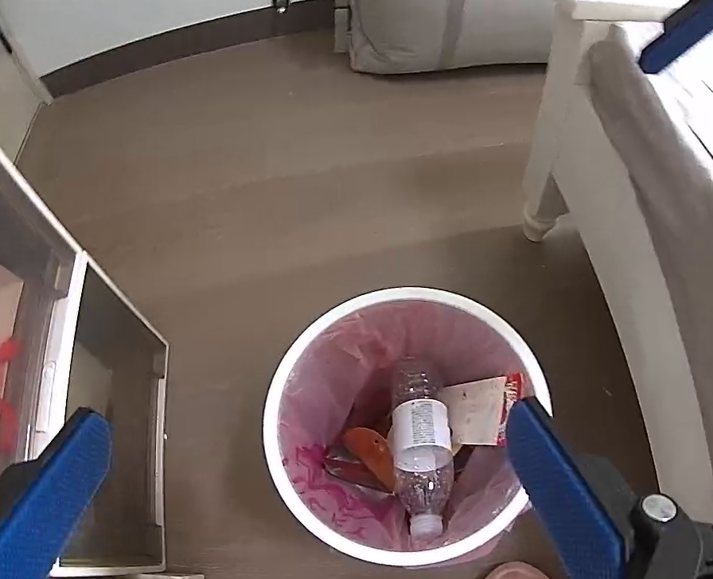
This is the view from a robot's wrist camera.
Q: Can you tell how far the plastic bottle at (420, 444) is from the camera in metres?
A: 0.486m
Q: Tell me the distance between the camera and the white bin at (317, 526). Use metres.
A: 0.381m
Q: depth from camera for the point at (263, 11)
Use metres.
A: 1.116m
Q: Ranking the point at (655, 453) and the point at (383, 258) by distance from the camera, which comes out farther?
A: the point at (383, 258)
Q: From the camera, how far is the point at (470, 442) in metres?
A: 0.495m
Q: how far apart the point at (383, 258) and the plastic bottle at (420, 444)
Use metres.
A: 0.407m
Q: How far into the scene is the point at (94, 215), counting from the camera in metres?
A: 0.941m
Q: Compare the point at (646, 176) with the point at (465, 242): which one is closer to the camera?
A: the point at (646, 176)
